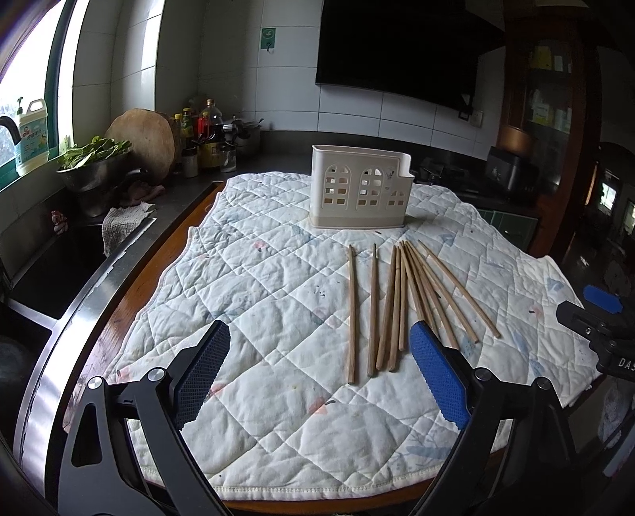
How far away from the viewer does the spot at pixel (452, 210) sit?
[1] 995 mm [2] 596 mm
=> 2
What's the camera depth reading for the spot at pixel (294, 396)?
[1] 187 mm [2] 93 mm
=> 1
Range to the spot at pixel (413, 162)?
[1] 782 mm [2] 492 mm [3] 309 mm [4] 1244 mm
=> 4
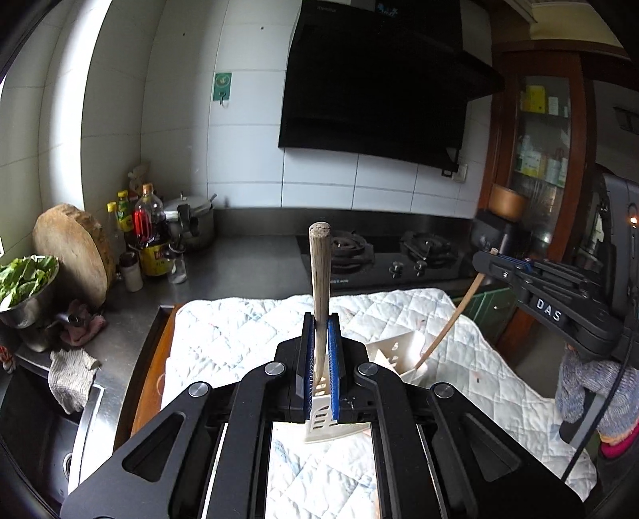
How far away from the viewer does the spot at pixel (307, 118) sit?
[1] 839 mm [2] 1407 mm [3] 2359 mm [4] 500 mm
=> 1
What's the camera depth reading for the spot at pixel (276, 266)?
[1] 813 mm [2] 1633 mm
=> 1
Range to the spot at pixel (312, 206)?
[1] 1088 mm [2] 6833 mm [3] 3704 mm [4] 2008 mm
=> 1
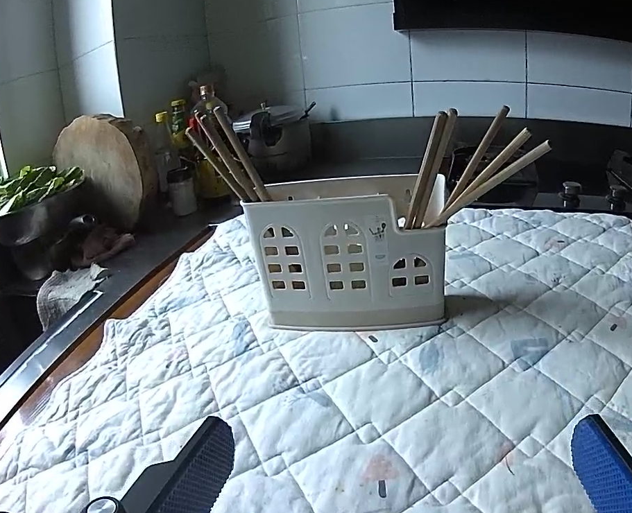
How far away from the viewer does the spot at pixel (69, 267) sit?
[1] 3166 mm [2] 1624 mm [3] 834 mm
=> 3
What's the camera depth reading for the spot at pixel (98, 231)?
[1] 412 mm [2] 895 mm [3] 1948 mm
=> 2
Range to the spot at pixel (84, 173)?
[1] 861 mm [2] 482 mm
=> 1
